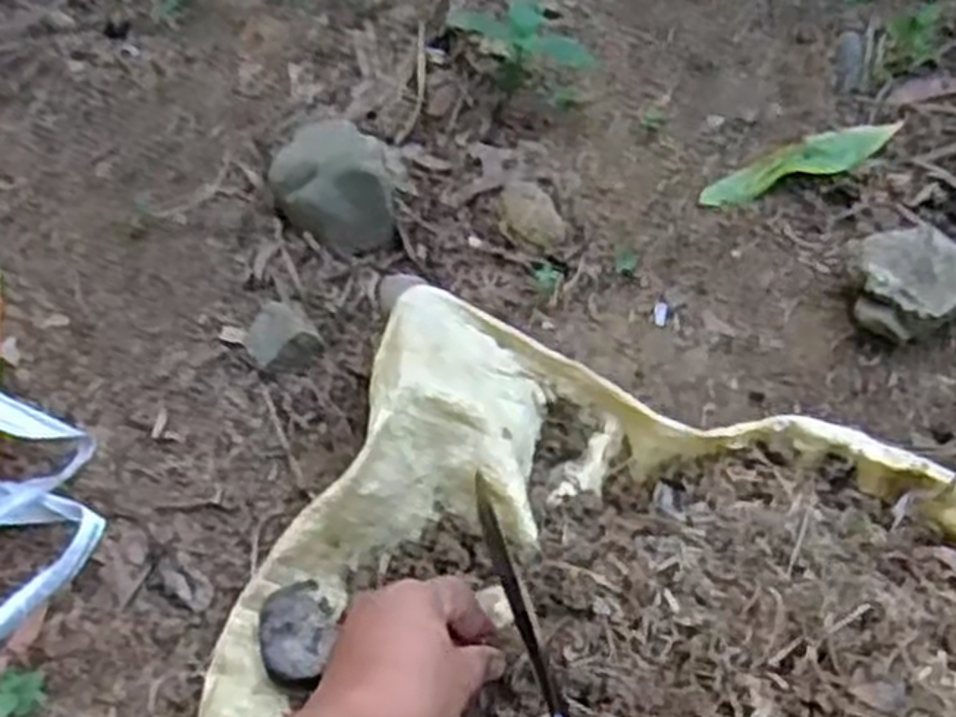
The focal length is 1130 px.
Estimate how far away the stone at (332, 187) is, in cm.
77.2
